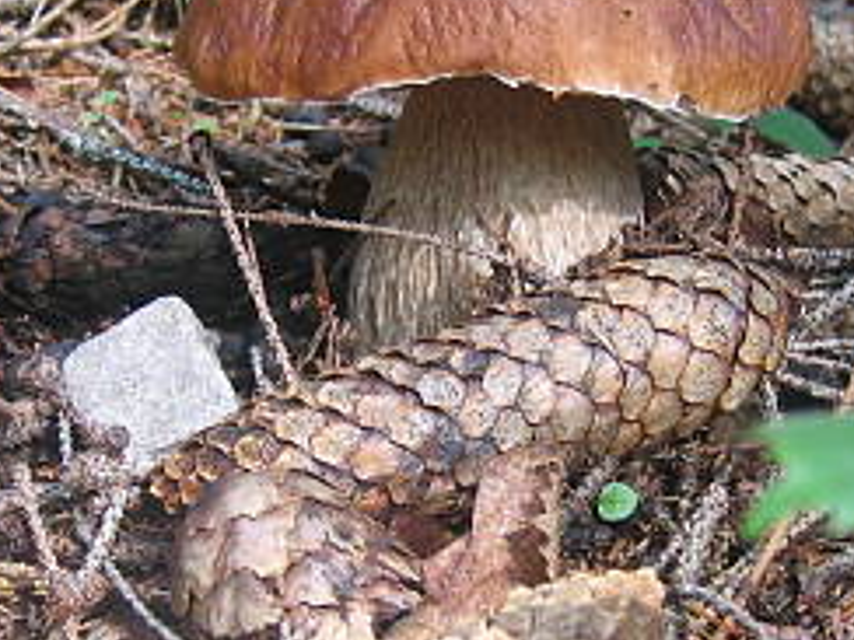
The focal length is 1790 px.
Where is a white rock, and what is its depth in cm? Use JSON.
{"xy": [148, 382], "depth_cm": 35.2}
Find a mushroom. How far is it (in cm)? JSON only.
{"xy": [502, 29], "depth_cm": 31.7}
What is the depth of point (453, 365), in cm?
32.7
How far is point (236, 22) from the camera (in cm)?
33.7
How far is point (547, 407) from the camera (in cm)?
32.6
